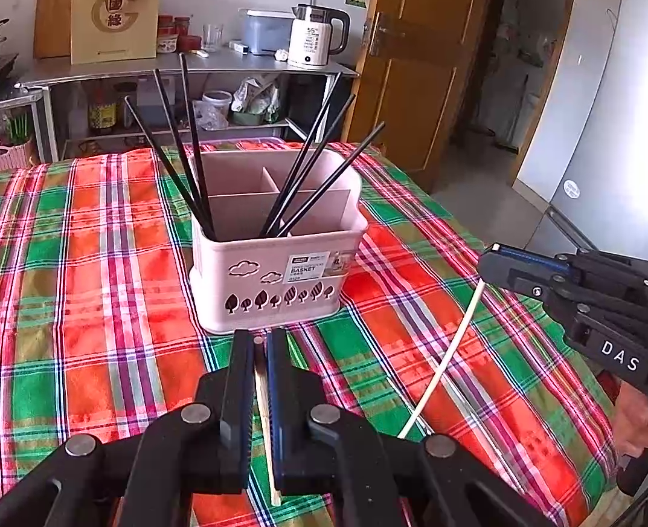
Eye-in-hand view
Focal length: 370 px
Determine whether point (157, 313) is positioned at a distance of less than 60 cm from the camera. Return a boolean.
True
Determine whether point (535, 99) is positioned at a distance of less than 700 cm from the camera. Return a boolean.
True
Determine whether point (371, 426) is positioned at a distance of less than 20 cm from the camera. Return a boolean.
True
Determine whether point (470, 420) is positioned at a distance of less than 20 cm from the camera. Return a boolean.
False
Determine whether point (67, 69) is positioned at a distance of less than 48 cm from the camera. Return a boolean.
False
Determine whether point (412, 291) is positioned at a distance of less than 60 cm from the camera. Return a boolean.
True
